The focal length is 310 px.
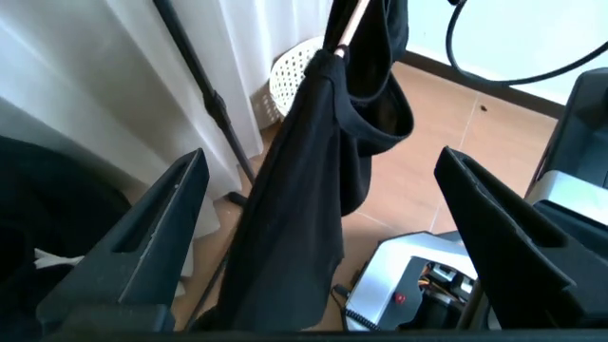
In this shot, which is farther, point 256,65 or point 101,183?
point 256,65

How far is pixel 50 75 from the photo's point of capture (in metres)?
0.478

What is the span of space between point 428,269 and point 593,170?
2.255ft

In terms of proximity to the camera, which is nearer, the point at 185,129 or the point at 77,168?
the point at 77,168

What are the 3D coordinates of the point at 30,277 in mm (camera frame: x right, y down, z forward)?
(-253, 101, 291)

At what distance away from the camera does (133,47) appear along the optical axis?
55.1 centimetres

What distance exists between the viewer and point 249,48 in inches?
38.03

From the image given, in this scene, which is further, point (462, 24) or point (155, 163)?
point (462, 24)

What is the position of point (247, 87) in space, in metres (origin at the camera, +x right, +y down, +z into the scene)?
(-0.189, -0.292, 1.098)

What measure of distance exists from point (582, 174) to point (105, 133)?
2.613 feet

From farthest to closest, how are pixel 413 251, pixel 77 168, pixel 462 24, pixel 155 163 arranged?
pixel 462 24
pixel 413 251
pixel 155 163
pixel 77 168

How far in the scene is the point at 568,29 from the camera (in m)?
1.081

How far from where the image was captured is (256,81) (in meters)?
1.141

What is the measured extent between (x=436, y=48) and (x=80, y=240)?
1.458m

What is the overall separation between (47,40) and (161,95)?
238 millimetres

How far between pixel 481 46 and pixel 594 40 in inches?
13.50

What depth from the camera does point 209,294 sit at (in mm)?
1184

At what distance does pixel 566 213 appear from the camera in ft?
1.358

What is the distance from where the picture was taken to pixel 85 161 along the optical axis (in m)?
0.555

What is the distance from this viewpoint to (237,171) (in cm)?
134.2

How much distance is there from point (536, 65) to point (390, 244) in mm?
958

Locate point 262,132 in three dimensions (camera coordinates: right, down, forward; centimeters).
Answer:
(-17.8, -17.8, 145.2)

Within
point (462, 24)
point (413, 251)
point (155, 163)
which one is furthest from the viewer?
point (462, 24)
